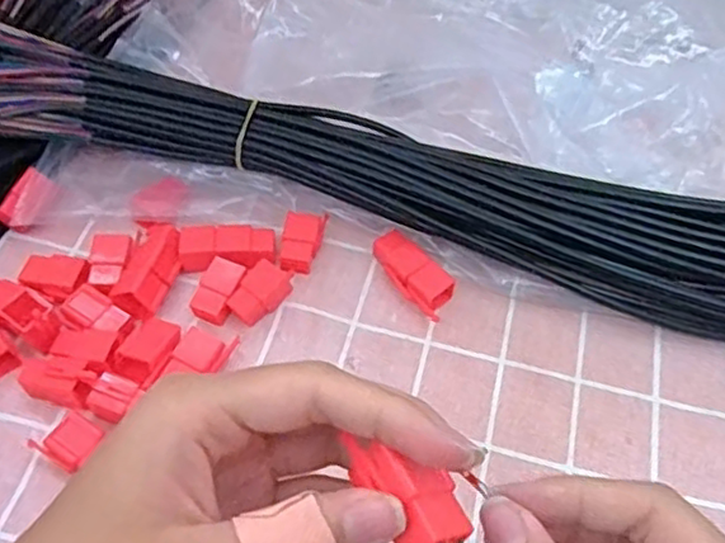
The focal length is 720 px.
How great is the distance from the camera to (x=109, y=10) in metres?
0.470

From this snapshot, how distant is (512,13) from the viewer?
487 millimetres

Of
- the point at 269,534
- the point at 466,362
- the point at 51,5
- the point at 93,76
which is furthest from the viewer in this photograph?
the point at 51,5

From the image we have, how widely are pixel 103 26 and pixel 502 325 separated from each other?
0.316 m

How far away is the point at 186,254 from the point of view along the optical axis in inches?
14.81

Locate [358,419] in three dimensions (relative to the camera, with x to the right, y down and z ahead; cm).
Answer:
(-0.1, 3.8, 18.2)

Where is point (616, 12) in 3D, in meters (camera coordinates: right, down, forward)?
(0.162, -0.166, 0.451)

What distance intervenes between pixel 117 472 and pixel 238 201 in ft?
0.800

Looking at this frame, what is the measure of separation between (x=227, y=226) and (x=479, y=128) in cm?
16.0

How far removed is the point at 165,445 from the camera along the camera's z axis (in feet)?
0.585

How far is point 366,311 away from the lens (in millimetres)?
380

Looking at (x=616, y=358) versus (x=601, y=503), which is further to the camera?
(x=616, y=358)

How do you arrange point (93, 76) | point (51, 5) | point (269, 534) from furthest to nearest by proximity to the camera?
point (51, 5) → point (93, 76) → point (269, 534)

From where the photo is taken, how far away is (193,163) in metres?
0.416

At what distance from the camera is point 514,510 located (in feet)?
0.616

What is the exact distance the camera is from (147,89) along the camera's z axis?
1.337 ft

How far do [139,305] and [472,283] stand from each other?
0.173m

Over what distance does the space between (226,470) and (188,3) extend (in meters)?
0.348

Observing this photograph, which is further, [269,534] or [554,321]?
[554,321]

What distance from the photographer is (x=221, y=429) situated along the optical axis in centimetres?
18.4

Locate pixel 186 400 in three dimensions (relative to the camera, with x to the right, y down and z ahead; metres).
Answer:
(-0.044, 0.032, 0.182)

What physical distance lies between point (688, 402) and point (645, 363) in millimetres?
28

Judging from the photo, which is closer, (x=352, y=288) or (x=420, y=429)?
(x=420, y=429)
